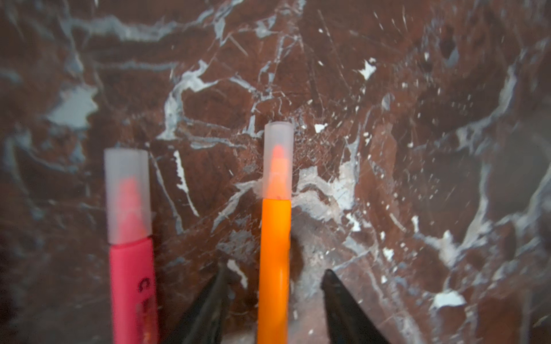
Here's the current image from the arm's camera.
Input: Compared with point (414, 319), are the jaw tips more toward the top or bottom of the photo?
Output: Top
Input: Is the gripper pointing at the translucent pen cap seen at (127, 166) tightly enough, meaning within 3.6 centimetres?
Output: No
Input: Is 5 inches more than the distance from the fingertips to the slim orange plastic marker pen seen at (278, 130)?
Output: Yes
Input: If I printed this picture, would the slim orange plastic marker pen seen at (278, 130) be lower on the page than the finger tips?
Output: No
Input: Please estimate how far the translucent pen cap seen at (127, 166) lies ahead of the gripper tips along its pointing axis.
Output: 11 millimetres
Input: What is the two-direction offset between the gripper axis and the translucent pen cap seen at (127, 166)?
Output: Left 62 millimetres, then up 53 millimetres
